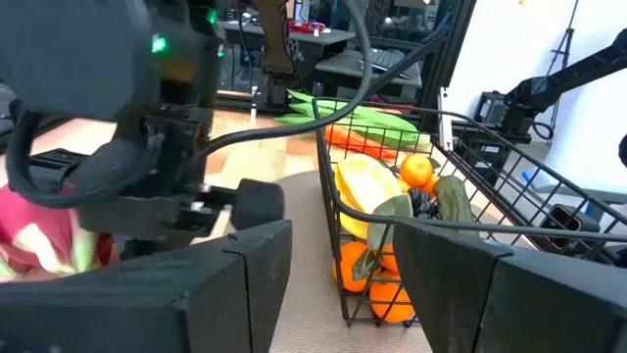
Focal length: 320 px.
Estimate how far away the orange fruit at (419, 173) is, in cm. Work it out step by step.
True size ≈ 4.4 cm
Opposite edges: (406, 159), (428, 182)
Apparent size = √((428 − 406)² + (182 − 159)²) = 32 px
Distance from the camera = focal length × true size / apparent size = 320 × 4.4 / 32 = 44.0 cm
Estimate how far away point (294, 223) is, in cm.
38.3
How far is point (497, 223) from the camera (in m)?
0.456
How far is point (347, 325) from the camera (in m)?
0.268
